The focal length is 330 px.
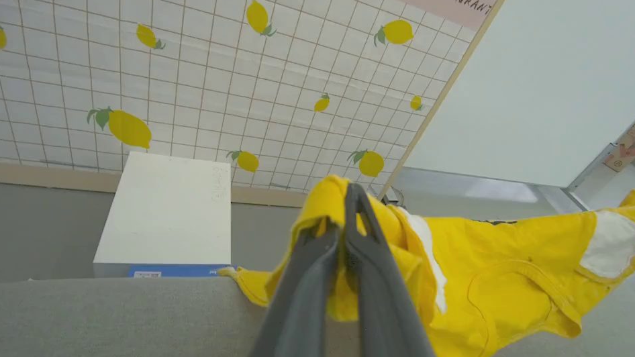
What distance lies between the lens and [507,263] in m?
0.27

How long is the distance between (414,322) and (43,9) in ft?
2.33

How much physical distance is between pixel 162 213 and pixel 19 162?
35.3 centimetres

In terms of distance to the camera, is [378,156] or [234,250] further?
[378,156]

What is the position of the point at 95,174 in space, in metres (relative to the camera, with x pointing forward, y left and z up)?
(0.757, 0.508, 0.011)

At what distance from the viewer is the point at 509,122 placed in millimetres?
1161

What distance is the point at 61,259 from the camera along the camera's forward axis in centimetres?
66.0

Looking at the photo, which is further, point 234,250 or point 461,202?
point 461,202

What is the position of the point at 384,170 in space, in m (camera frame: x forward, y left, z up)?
(0.944, -0.197, 0.024)

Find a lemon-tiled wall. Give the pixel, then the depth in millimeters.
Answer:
(101, 42), 566 millimeters

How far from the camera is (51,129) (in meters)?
0.66

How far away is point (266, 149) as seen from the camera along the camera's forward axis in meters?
0.81

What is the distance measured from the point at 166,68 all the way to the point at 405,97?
52.3 cm

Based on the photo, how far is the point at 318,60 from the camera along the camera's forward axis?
0.67 m

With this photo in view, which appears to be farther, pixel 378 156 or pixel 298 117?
pixel 378 156

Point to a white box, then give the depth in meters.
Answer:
[168, 209], 0.657 meters

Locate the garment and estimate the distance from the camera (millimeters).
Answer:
(503, 277), 266 millimeters

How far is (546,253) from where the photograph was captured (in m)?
0.28

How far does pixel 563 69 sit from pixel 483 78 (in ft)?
1.01

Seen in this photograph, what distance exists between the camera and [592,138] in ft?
4.38
